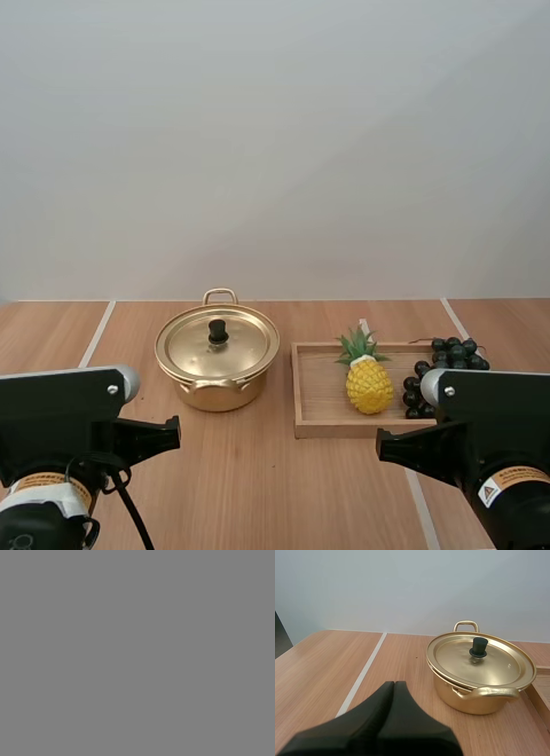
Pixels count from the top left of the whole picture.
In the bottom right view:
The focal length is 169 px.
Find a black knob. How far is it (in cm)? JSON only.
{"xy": [479, 646], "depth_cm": 26.5}
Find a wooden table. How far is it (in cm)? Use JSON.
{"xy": [318, 674], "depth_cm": 35.2}
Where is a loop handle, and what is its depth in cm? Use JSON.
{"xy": [488, 693], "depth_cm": 19.1}
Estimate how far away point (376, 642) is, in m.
0.474
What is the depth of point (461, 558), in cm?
38.6
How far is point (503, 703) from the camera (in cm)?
25.0
